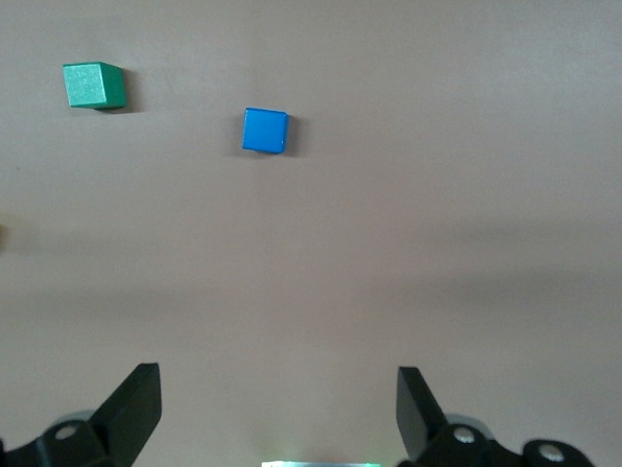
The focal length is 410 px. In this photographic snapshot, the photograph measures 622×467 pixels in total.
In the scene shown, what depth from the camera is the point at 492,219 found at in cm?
55.8

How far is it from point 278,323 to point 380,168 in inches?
10.71

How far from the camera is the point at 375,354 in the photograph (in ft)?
2.021

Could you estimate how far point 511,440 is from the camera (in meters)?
0.644

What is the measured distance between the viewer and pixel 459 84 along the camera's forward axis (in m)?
0.516

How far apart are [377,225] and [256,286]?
198mm

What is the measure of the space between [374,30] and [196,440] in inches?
26.63

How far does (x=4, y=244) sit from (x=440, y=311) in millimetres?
655

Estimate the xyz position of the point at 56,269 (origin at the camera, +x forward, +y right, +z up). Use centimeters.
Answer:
(60.1, -38.2, -5.3)

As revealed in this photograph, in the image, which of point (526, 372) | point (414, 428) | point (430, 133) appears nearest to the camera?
point (414, 428)

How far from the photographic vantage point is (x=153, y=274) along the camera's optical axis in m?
0.598

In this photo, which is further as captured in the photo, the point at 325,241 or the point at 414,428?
the point at 325,241

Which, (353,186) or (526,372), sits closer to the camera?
(353,186)

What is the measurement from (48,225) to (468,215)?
0.602 metres

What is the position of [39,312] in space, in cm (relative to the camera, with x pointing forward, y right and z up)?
(62.1, -42.2, -12.3)

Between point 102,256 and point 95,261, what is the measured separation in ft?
0.048

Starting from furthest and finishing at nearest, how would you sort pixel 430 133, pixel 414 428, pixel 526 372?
pixel 526 372 → pixel 430 133 → pixel 414 428

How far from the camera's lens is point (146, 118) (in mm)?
542

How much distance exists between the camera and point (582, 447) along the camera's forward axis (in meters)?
0.642

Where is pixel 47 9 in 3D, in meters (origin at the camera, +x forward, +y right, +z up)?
(0.513, -0.340, 0.289)

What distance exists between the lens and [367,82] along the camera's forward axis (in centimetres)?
52.0

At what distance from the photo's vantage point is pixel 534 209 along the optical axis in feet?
1.812

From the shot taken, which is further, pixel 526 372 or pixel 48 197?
pixel 526 372
